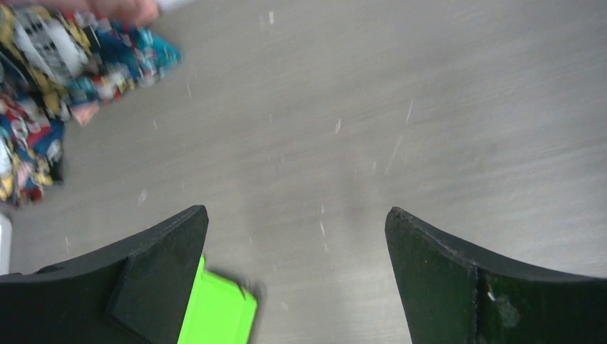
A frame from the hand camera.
Prompt: How much farther than point (379, 317) is point (220, 152) from the camera, in m?
Response: ~0.106 m

Prompt: How much farther than point (547, 102) is point (76, 230) from the camera, in m?
Response: ~0.213 m

Prompt: How much farther than point (366, 297) is point (157, 26) from the camera, in m?
Response: ~0.180 m

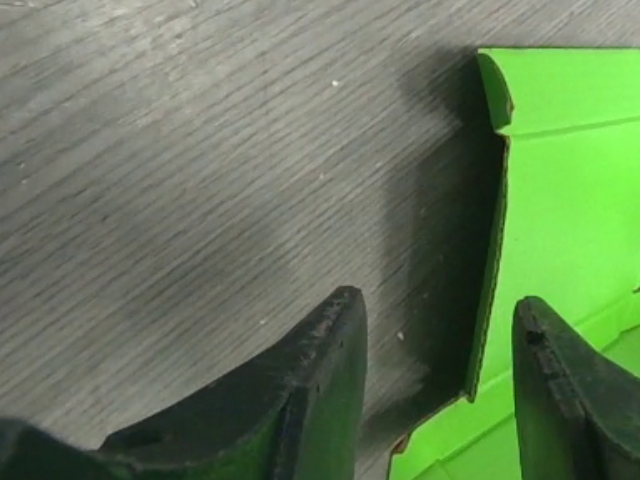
Prompt: How much farther than point (45, 214) is point (231, 362) from the camera, in m?
Response: ~0.037 m

Prompt: How much farther than point (55, 27) is point (438, 72) from the camera, in m?
Response: ~0.059 m

Prompt: How much farther than point (314, 107) is point (492, 134) from the camera, in m?
Response: ~0.044 m

